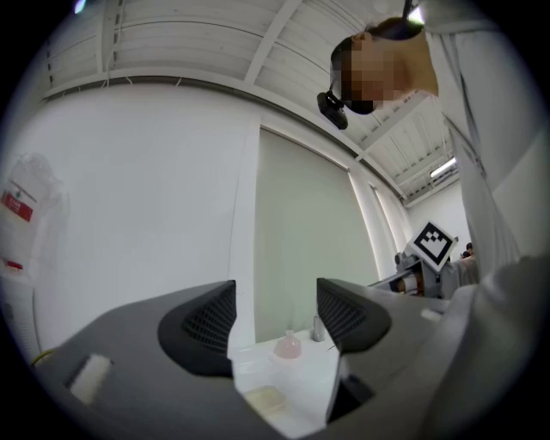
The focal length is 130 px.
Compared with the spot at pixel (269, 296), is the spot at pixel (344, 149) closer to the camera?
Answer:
No.
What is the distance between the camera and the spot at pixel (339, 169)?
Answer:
Approximately 70.1 inches.
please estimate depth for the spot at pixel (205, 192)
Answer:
Approximately 20.8 inches.
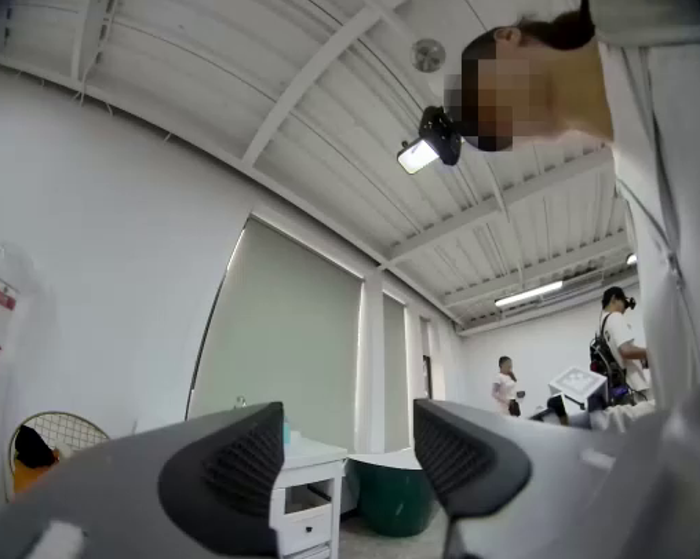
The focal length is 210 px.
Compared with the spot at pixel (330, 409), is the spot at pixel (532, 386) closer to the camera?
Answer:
No.
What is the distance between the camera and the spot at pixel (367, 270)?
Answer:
Approximately 101.2 inches.
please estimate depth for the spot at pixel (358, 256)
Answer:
Approximately 99.4 inches.
